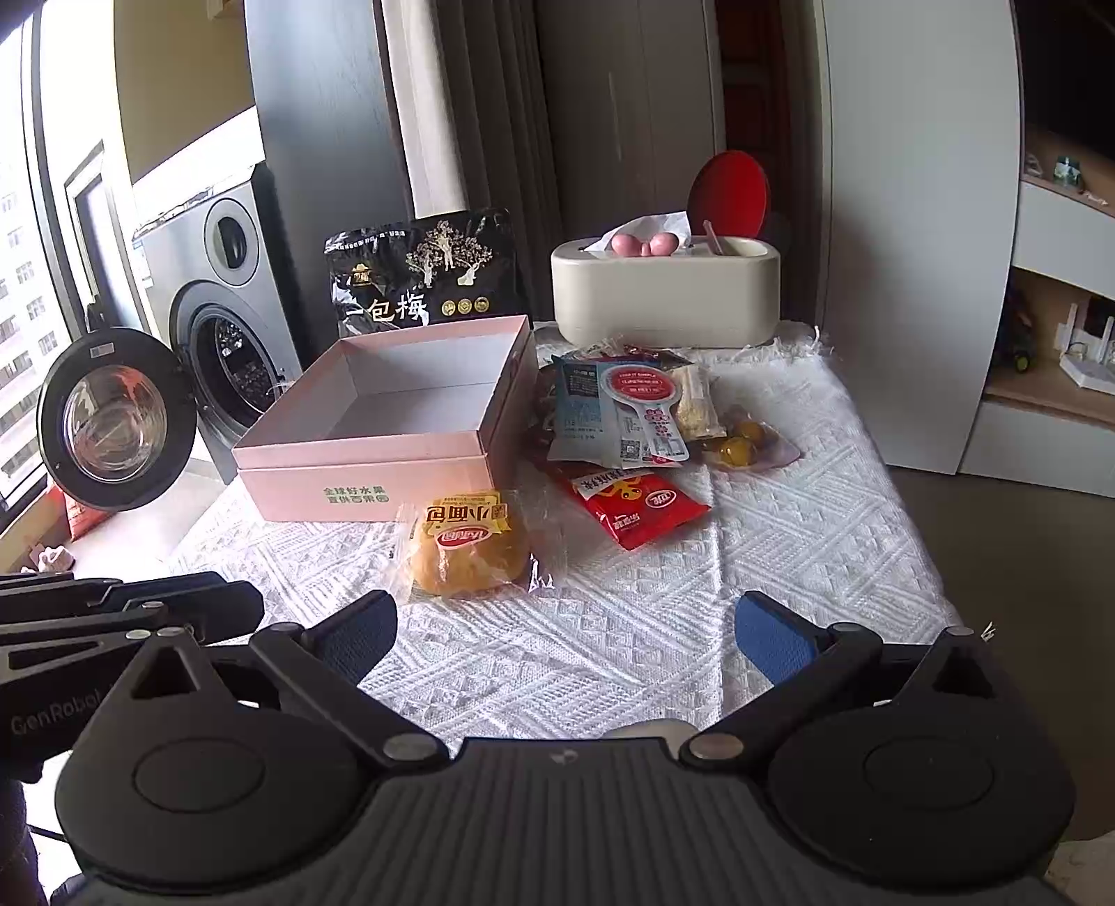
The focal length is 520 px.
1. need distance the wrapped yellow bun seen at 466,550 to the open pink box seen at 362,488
~0.105 meters.
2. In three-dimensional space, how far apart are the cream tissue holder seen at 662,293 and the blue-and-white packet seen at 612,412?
~0.183 meters.
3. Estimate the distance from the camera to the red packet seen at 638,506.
~0.318 meters.
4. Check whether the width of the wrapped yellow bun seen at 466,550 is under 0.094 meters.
Yes.
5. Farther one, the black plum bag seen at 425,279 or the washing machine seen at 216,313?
The washing machine.
